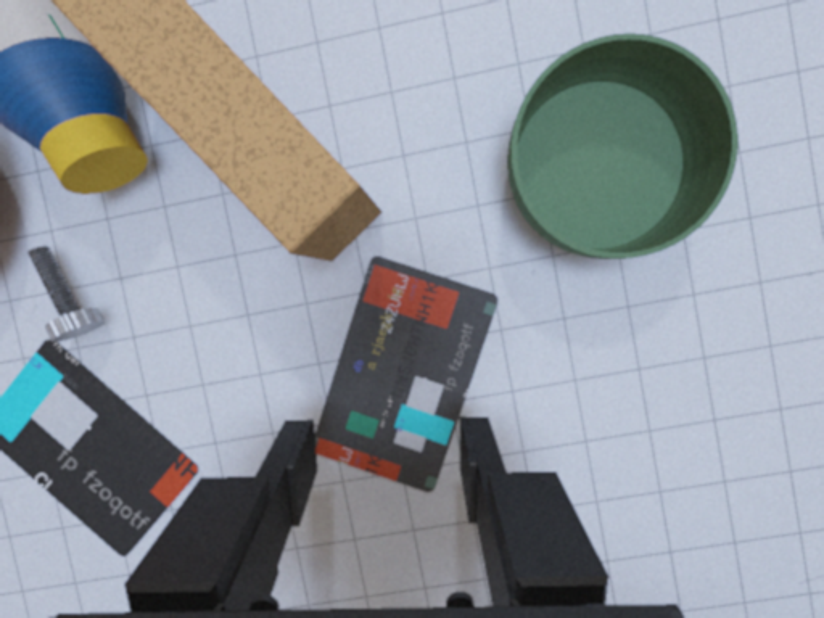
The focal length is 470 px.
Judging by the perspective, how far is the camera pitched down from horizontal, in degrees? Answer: 85 degrees
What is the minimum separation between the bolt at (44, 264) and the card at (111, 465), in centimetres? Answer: 0.9 cm
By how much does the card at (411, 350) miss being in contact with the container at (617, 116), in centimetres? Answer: 2.8 cm
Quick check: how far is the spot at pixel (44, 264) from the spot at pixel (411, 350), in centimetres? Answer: 14.8 cm
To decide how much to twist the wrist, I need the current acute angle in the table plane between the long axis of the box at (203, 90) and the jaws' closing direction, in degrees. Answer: 48 degrees
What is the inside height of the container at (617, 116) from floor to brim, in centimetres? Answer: 2.5 cm
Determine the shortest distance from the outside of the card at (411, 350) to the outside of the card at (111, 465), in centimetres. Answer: 5.0 cm
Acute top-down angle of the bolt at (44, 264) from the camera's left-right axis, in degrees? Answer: 64 degrees
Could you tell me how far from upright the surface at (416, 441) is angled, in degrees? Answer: 90 degrees
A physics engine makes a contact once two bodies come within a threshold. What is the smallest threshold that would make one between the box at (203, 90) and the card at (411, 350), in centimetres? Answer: 1.0 cm
